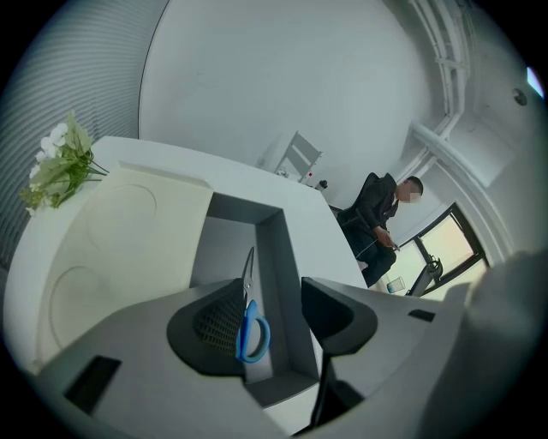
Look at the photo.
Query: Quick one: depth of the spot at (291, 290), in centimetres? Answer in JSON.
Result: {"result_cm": 15.5}
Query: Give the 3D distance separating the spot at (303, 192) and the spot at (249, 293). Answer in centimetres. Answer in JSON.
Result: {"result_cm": 38.6}
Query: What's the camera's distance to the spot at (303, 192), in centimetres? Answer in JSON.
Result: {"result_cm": 46.0}
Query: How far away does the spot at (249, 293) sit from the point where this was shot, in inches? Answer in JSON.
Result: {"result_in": 6.3}
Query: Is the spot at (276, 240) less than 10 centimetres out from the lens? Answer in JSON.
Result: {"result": false}
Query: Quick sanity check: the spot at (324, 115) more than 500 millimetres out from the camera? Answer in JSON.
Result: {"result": true}
